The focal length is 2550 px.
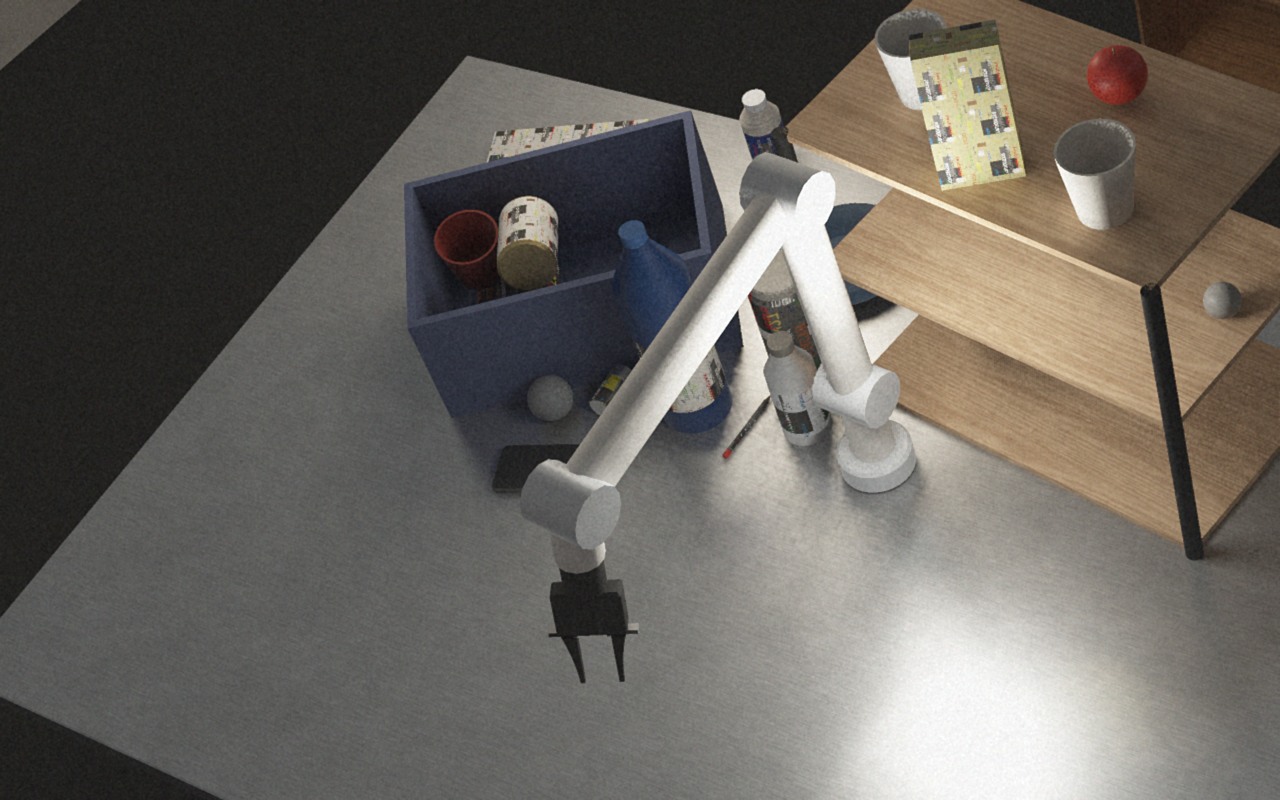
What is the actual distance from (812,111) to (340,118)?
7.857ft

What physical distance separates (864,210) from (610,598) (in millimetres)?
852

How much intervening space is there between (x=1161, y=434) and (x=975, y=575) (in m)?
0.271

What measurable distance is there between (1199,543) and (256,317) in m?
1.331

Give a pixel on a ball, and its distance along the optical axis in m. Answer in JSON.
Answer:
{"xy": [550, 398], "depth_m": 3.120}

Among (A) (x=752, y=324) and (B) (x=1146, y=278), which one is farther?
(A) (x=752, y=324)

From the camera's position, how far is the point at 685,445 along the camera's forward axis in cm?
307.8

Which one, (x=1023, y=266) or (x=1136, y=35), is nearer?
(x=1023, y=266)

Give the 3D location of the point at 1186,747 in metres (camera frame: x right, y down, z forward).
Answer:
(0.562, 0.357, 2.628)

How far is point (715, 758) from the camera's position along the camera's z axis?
277.1cm

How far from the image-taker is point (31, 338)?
15.861ft

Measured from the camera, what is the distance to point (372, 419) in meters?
3.246

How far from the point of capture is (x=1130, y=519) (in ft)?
9.282

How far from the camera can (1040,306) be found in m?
2.780

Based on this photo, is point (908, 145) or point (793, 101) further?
point (793, 101)

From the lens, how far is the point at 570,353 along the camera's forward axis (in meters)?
3.142

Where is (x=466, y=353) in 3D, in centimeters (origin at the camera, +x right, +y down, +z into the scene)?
(-21.2, -5.7, 312.8)

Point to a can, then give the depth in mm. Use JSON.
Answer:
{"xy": [527, 243], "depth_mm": 3098}

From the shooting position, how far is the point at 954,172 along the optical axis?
261.8 centimetres
